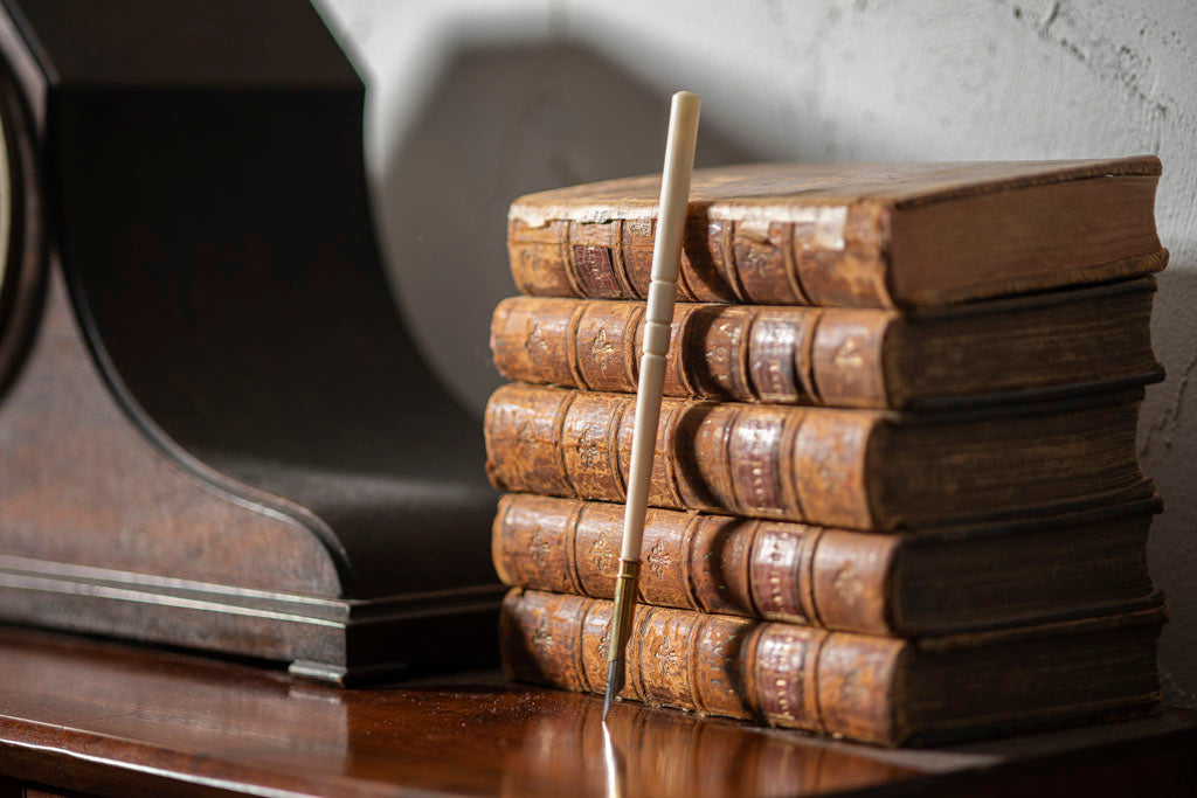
How long is the carved pen shaft at its longest point? Use centimeters. Roughly is fine. Answer in JSON.
=> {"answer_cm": 19}
Quick one: is the stack of antique books under 9 cm wide? Answer in JSON.
=> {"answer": false}
From end to end, how long is the leather-bound book located at (x=837, y=566)? Use centimeters. Roughly is fine. Answer in JSON.
=> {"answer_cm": 19}
What's the span of the top book located at (x=848, y=233) along its longest direction? Use centimeters. Roughly is fine. Answer in JSON.
=> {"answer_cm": 19}
Roughly how long would you say the bottom book located at (x=845, y=668) is? Use centimeters. Roughly is fine. Answer in JSON.
=> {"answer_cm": 19}
